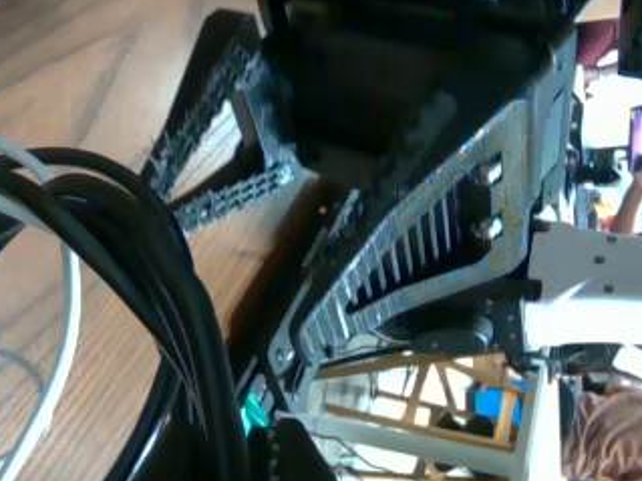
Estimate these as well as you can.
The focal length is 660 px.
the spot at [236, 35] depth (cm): 19
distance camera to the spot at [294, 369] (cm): 44
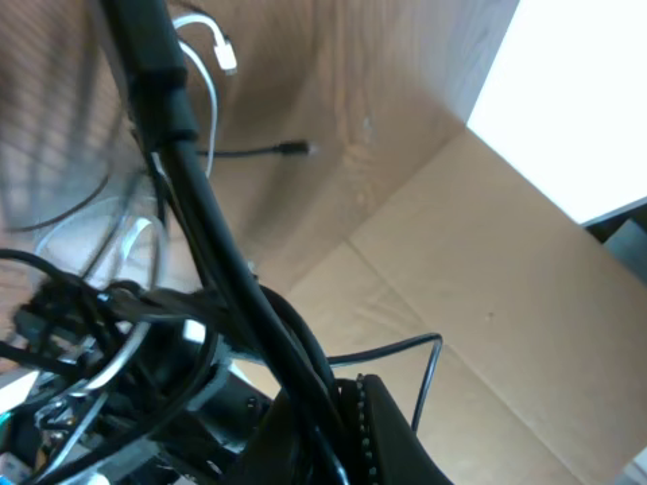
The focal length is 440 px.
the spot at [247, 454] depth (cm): 6
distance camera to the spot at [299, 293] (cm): 104
